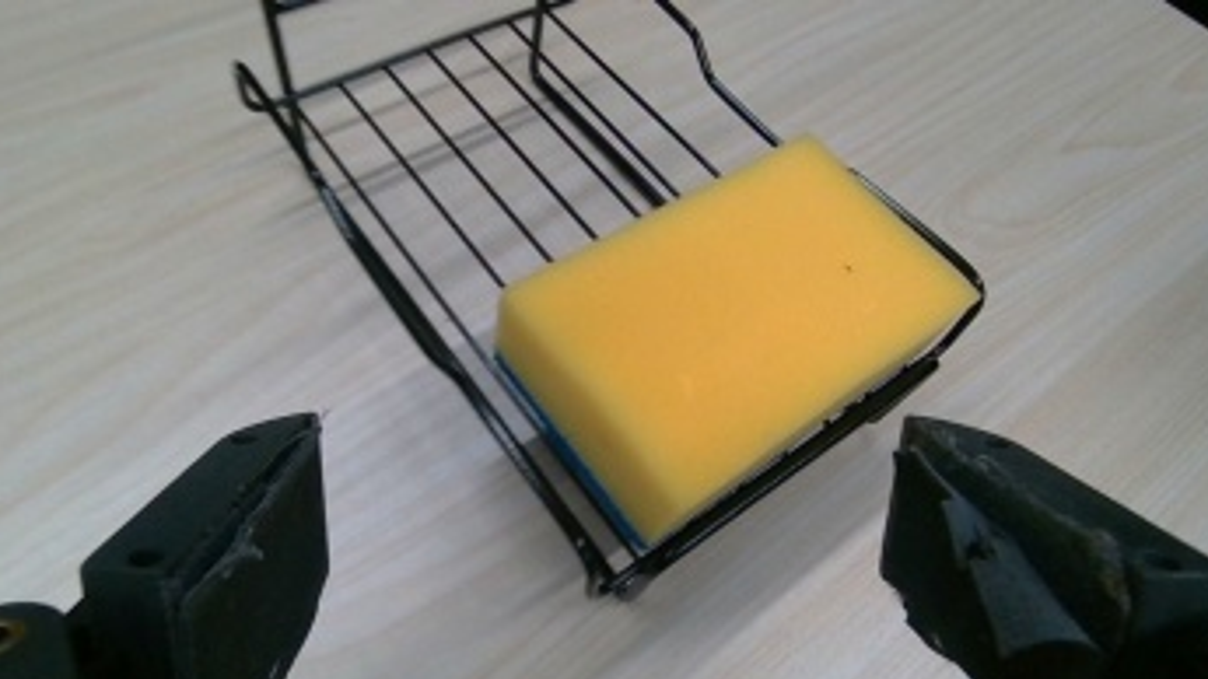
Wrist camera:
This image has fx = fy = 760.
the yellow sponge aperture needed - 0.070 m
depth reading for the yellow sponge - 0.188 m
